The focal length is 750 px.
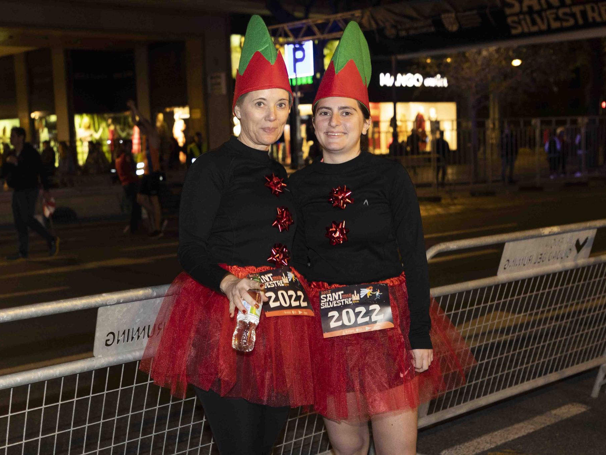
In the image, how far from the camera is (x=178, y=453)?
3.17 m

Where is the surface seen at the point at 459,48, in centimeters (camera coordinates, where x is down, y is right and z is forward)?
(-441, 386, 1851)

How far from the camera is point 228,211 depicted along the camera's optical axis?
8.42ft

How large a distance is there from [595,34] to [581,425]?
13.3 m

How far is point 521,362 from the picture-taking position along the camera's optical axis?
216 inches

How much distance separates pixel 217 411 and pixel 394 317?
732mm

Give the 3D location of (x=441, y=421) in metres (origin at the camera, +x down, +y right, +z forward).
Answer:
(1.21, 0.86, 4.70)

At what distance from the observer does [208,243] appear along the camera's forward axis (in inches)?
102

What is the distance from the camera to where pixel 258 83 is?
8.70 feet

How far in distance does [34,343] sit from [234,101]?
4.86 metres

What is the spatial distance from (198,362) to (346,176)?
890 mm

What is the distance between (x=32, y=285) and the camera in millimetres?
9553

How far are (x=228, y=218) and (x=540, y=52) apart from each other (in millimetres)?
36365

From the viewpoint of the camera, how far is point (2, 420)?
4.88 metres

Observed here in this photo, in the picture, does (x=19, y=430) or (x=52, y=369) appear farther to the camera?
(x=19, y=430)

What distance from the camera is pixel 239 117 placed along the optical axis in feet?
9.25

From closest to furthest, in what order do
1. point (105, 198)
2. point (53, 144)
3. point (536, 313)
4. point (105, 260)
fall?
point (536, 313)
point (105, 260)
point (105, 198)
point (53, 144)

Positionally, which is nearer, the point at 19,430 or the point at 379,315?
the point at 379,315

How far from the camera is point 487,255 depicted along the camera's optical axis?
10.9 metres

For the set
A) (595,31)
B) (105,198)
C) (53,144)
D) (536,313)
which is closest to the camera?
(536,313)

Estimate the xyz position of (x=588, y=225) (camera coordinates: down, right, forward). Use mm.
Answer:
(-15, 1704, 4485)

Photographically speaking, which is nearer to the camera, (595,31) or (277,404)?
(277,404)

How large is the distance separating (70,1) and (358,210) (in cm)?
2208
